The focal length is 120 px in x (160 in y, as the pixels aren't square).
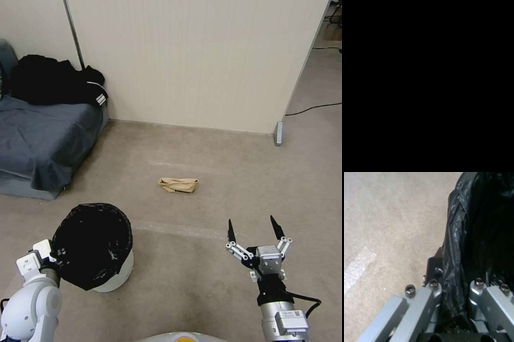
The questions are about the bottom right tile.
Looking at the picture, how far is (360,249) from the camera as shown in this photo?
346 millimetres

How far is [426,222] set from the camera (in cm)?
37.3

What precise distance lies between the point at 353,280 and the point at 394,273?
0.108 metres

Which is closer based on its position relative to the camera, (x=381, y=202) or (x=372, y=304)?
(x=372, y=304)

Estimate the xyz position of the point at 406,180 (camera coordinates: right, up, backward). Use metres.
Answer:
(-0.084, 0.215, -0.435)

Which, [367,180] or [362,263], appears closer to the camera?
[362,263]

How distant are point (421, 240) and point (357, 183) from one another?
29.5 centimetres

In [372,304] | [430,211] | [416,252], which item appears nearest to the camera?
[372,304]

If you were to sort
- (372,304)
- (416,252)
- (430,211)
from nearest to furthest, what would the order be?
(372,304) → (416,252) → (430,211)

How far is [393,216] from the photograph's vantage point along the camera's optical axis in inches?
15.08

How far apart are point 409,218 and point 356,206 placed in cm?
18.3

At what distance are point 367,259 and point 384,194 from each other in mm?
187

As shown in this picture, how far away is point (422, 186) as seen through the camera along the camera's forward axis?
0.425m

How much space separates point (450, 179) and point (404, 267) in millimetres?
306

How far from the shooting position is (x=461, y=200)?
11.1 cm

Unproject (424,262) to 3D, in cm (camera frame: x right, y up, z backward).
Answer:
(-1.2, -1.3, -33.1)

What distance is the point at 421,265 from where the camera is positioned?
1.078ft

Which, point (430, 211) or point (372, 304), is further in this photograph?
point (430, 211)

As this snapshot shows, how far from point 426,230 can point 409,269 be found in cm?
10.8

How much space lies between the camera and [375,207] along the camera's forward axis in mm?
395

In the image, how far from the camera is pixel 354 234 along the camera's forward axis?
1.188 ft

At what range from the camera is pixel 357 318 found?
0.288m

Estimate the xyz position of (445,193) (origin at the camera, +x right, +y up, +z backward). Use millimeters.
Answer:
(61, 172, -413)
